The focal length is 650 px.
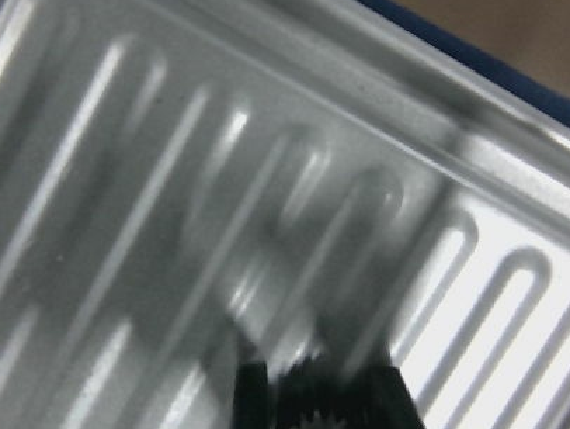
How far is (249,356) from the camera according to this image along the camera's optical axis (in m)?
0.15

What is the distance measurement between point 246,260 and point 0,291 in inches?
2.24

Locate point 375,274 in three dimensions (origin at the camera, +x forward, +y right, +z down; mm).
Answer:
(152, 21, 14)

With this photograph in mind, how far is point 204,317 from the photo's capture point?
14.8 cm

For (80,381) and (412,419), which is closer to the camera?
(412,419)

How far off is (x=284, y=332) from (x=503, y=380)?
0.187ft

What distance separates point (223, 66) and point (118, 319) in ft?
0.21

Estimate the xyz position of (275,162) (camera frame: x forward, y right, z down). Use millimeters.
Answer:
(148, -2, -12)

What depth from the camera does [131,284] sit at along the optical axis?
0.497 ft

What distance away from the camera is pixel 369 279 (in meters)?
0.15

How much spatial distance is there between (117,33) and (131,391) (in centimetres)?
8.1

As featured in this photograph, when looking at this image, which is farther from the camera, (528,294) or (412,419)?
(528,294)

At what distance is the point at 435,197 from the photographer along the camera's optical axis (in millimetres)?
153

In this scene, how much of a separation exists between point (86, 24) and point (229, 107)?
36 millimetres

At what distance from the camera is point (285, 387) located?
15.2 cm

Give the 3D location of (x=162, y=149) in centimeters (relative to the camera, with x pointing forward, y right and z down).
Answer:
(14.5, -2.8, -1.4)

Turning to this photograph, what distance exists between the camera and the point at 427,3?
14.3 cm

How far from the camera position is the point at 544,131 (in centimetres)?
15.1

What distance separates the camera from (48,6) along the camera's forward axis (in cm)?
13.7

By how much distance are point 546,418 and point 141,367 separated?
100 millimetres
